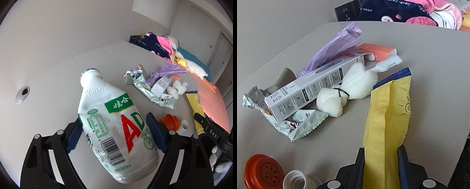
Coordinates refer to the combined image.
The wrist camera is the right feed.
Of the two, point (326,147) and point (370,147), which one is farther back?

point (326,147)

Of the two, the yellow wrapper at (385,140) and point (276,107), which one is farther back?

point (276,107)

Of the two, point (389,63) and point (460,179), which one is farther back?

point (460,179)

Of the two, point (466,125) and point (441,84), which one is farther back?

point (441,84)

